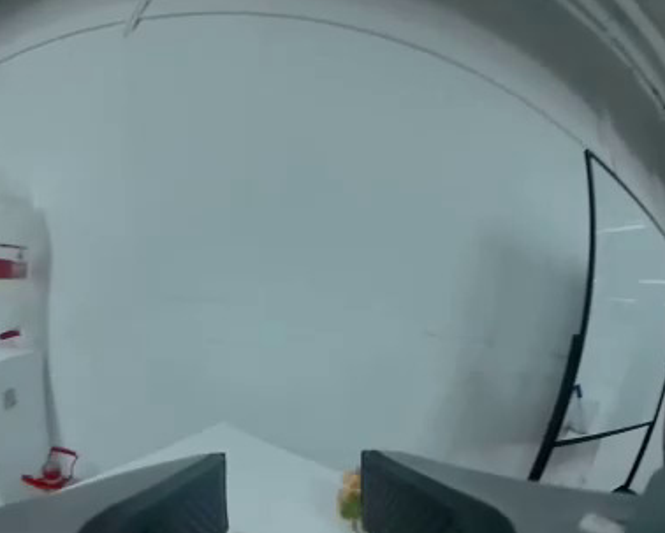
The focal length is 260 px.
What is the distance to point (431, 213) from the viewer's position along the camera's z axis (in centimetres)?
85.6

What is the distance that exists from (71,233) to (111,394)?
52.9 cm

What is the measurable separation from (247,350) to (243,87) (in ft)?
2.701

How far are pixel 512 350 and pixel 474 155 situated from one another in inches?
28.27

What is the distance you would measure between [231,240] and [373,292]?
43.5 centimetres

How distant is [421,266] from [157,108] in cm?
97.0

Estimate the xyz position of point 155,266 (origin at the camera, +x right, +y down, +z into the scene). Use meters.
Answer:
(-0.493, -0.018, 0.654)

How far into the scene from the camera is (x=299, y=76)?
2.672 ft

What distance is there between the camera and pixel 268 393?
0.682m

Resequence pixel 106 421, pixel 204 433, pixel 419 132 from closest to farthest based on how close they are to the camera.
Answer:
pixel 204 433
pixel 106 421
pixel 419 132

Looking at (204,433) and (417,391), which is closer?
(204,433)

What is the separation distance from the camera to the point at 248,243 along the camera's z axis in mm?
720

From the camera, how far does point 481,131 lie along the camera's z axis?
94.9 cm

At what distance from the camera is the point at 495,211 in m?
0.920

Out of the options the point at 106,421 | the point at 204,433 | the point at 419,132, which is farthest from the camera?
the point at 419,132

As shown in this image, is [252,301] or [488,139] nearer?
[252,301]

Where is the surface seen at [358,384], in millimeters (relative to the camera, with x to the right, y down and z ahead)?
(84, 349, 745)

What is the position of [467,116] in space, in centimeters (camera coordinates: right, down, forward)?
(50.8, -57.2, 94.1)

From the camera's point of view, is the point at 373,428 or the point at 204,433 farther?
the point at 373,428

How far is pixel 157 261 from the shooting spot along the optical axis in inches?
25.85

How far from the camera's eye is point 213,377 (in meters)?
0.652

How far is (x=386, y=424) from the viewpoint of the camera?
0.753 m

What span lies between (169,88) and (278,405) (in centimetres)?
106.9
